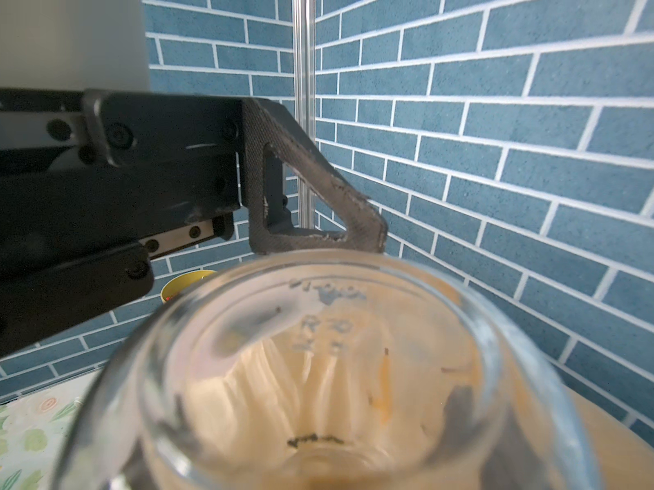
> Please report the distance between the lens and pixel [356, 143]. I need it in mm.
Estimated at 554 millimetres.
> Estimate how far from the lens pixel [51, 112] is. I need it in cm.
It's roughly 7.4 centimetres from the lens.
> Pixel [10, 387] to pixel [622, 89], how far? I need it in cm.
Approximately 98.3 centimetres.
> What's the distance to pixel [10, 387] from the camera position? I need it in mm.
I'd estimate 502 millimetres.
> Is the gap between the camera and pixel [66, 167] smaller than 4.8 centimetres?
No
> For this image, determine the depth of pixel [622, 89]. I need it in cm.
I'd estimate 25.6 centimetres.
